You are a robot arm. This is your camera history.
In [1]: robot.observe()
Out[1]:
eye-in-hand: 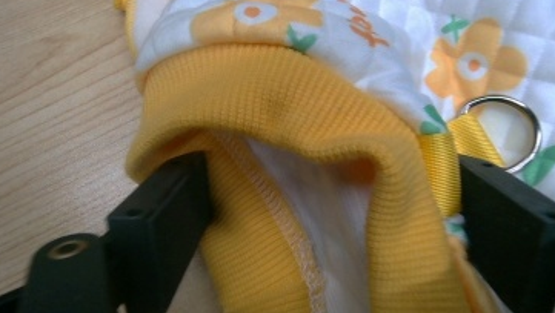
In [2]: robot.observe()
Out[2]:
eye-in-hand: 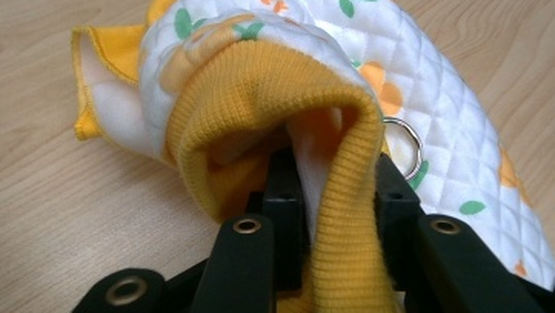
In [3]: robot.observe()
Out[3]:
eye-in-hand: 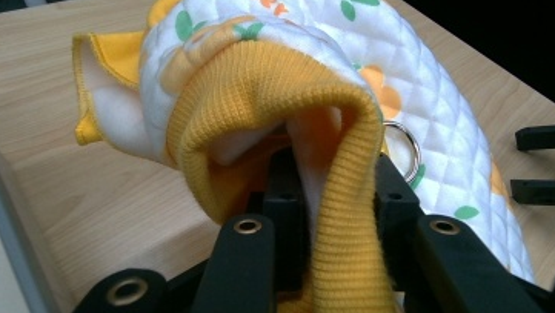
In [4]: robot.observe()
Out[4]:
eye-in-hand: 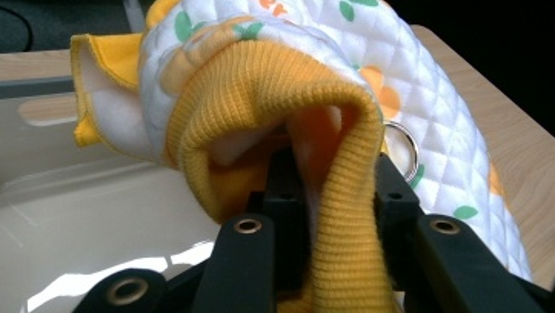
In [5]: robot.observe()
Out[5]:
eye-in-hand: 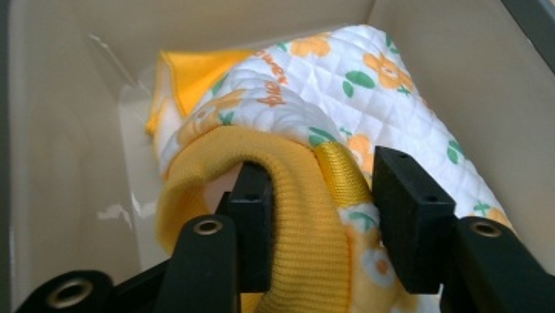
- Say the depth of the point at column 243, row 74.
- Estimated at 14.7cm.
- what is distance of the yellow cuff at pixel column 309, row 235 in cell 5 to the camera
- The yellow cuff at pixel column 309, row 235 in cell 5 sits about 8.4cm away.
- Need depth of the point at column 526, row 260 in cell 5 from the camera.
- Somewhere near 5.9cm.
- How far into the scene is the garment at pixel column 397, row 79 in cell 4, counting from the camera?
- It's 10.7cm away.
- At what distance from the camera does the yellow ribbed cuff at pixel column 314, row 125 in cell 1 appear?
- It's roughly 6.0cm from the lens.
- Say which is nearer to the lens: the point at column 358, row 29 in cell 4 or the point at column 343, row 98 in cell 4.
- the point at column 343, row 98 in cell 4
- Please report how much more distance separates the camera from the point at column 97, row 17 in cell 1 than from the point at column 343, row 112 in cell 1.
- That's about 6.8cm.
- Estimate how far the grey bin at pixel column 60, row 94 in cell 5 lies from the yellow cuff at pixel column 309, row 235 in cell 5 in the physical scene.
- The distance is about 12.2cm.
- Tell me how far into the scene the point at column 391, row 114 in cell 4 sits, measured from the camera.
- About 11.1cm from the camera.
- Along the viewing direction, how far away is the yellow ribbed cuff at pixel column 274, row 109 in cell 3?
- Somewhere near 7.1cm.
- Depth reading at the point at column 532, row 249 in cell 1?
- Looks like 5.8cm.
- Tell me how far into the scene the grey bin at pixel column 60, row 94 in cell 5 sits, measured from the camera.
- I'd say 14.1cm.
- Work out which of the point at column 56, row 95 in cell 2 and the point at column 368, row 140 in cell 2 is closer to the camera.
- Should be the point at column 368, row 140 in cell 2.
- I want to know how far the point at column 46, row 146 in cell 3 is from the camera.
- About 25.6cm.
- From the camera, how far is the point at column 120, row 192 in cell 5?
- Estimated at 17.0cm.
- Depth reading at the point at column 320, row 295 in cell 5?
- Approximately 8.1cm.
